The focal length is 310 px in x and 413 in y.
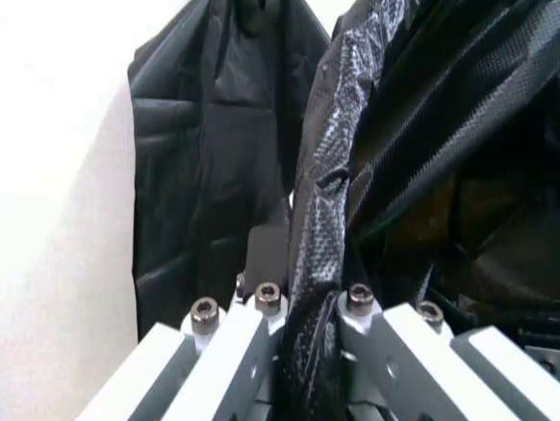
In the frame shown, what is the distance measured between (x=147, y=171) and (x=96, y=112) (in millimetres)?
85

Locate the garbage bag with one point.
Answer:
(319,276)

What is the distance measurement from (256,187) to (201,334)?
1.025 ft

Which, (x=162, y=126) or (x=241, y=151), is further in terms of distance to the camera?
(x=241, y=151)

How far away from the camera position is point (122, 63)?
315 mm

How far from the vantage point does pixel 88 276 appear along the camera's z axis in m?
0.325

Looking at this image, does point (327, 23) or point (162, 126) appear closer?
point (162, 126)

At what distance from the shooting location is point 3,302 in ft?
0.965

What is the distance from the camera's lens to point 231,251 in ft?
1.291

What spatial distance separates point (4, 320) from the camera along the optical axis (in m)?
0.296

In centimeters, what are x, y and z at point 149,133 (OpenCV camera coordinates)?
(-11.8, -5.2, 27.8)

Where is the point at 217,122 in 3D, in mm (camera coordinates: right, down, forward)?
(-69, -73, 346)

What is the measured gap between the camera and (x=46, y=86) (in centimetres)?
28.8

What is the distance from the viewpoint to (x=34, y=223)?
11.70 inches

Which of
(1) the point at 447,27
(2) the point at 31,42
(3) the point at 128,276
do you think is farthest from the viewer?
(3) the point at 128,276

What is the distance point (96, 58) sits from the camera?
0.303 meters

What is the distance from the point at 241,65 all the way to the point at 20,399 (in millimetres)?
360

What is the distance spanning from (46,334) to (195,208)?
0.607ft
